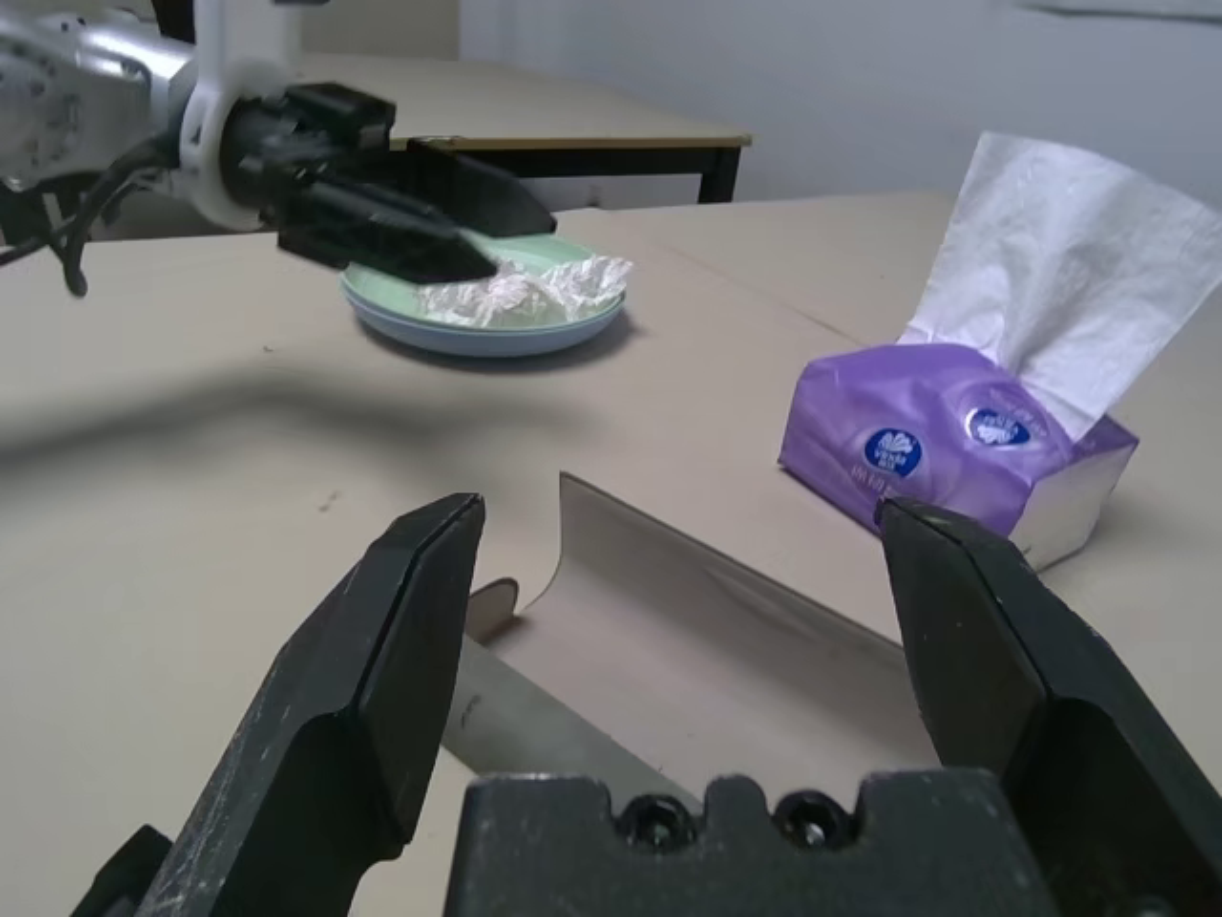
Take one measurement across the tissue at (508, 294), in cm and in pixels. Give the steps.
Real size ≈ 13.2 cm
Endpoints: (420, 298), (624, 289)
Apparent size = √((624 − 420)² + (298 − 289)²) = 204 px
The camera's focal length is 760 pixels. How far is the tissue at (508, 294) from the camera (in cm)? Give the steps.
Distance = focal length × real size ÷ apparent size = 760 × 13.2 ÷ 204 = 49.2 cm
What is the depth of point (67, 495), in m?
0.31
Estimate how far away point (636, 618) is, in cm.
27.8
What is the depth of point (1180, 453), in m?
0.46
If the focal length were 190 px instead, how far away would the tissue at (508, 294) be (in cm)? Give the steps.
Distance = focal length × real size ÷ apparent size = 190 × 13.2 ÷ 204 = 12.3 cm
